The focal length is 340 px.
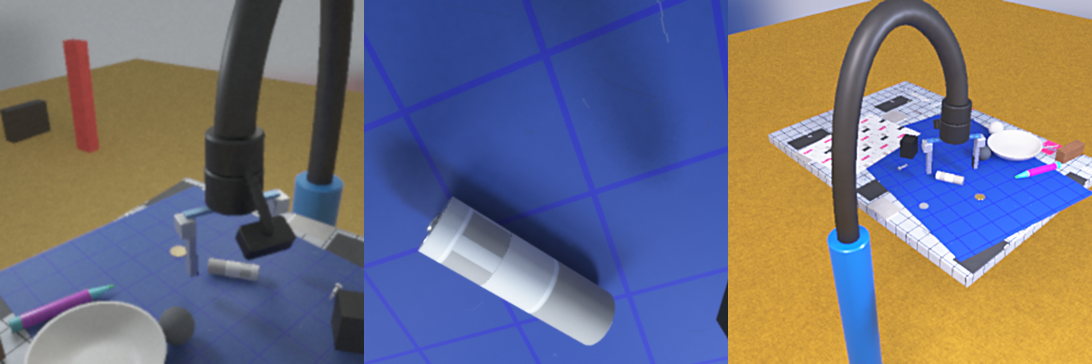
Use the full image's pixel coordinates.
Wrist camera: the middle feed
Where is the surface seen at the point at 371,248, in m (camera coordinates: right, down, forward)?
(-0.068, 0.026, 0.130)

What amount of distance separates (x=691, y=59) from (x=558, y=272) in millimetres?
79

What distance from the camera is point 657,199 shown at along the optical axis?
0.398ft

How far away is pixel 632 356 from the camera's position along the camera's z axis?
0.153 metres

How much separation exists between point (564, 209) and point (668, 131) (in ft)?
0.141

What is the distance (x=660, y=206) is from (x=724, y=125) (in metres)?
0.033

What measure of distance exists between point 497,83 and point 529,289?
0.067m

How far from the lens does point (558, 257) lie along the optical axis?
131mm

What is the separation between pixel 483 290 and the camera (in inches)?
5.44

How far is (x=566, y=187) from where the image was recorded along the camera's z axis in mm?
119

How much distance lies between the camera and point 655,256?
131mm

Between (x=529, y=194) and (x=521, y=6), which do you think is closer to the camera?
(x=521, y=6)

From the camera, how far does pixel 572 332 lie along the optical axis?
120 mm

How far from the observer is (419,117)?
10.9 centimetres

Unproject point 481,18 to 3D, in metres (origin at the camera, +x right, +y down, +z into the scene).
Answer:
(-0.019, -0.047, 0.098)
